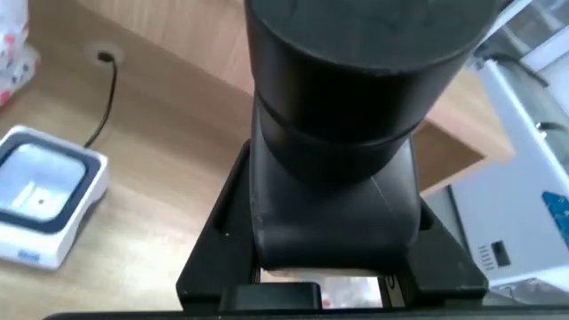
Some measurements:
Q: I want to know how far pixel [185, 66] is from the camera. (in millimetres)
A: around 449 millimetres
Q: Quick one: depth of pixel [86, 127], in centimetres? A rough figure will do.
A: around 34 centimetres
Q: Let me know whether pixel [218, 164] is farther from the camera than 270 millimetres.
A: yes
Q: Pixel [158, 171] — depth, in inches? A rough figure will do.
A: around 14 inches
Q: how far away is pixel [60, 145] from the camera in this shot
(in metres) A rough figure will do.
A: around 0.29 metres
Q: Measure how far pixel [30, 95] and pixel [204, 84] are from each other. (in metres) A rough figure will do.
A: around 0.21 metres
